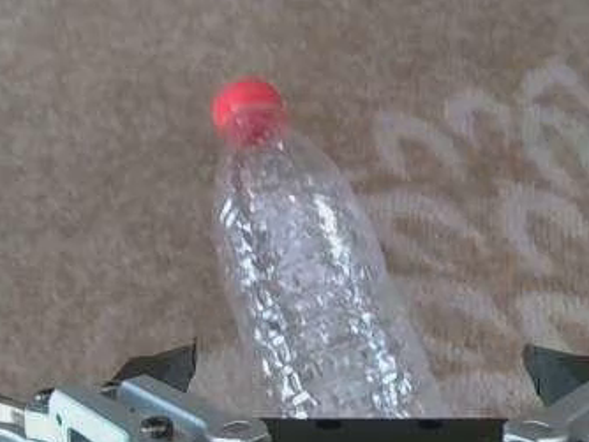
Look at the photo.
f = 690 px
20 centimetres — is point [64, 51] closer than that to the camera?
No.
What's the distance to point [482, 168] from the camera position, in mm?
335 millimetres.
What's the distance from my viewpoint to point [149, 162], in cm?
Looks like 34.3 centimetres.
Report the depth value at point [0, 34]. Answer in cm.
I'd say 39.3 centimetres.
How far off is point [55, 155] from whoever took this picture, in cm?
Somewhere near 34.8 centimetres.
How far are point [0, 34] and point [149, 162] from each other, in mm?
It's about 131 millimetres.
